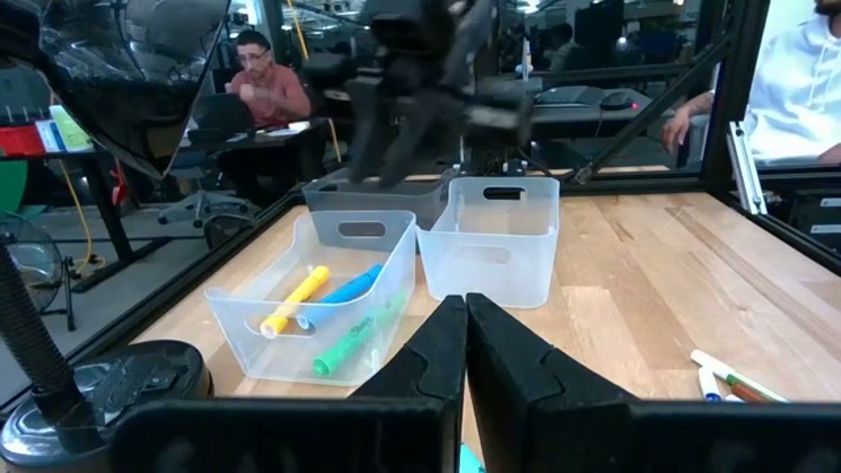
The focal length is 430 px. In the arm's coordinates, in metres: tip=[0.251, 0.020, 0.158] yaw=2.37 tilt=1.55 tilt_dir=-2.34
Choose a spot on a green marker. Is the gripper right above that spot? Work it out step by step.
Green marker: pixel (344, 348)
Going straight down, the gripper lands: below the picture
Offset right in the picture ≈ -0.080 m
Offset up in the picture ≈ 0.176 m
Picture right, in the arm's axes = (cos(yaw), sin(yaw)) = (cos(2.37), sin(2.37)) = (-0.717, 0.697)
Picture up, in the arm's axes = (-sin(yaw), cos(yaw)) = (-0.697, -0.717)
Move = offset right × picture right + offset up × picture up = -0.080 × (-0.717, 0.697) + 0.176 × (-0.697, -0.717) = (-0.065, -0.182) m
Goal = tip + move = (0.251, 0.020) + (-0.065, -0.182) = (0.186, -0.162) m
Distance to move = √((-0.065)² + (-0.182)²) = 0.193 m
Lined up (within 0.02 m)? 0.193 ≥ 0.02, so no
